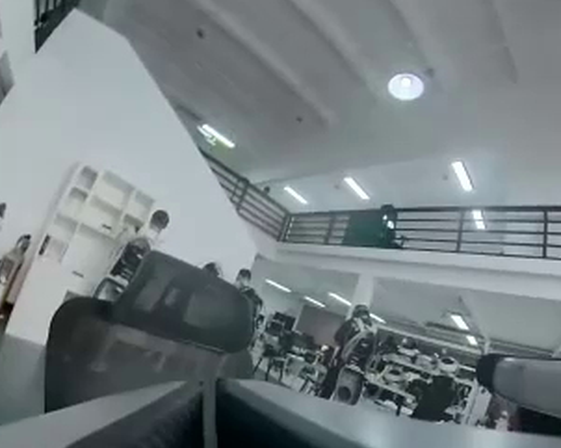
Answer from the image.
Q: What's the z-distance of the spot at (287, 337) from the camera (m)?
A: The spot at (287, 337) sits about 6.93 m away.
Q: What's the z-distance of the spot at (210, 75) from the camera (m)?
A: The spot at (210, 75) sits about 7.04 m away.
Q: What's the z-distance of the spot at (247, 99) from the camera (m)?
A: The spot at (247, 99) sits about 7.61 m away.
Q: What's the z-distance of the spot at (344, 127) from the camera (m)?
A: The spot at (344, 127) sits about 7.77 m away.
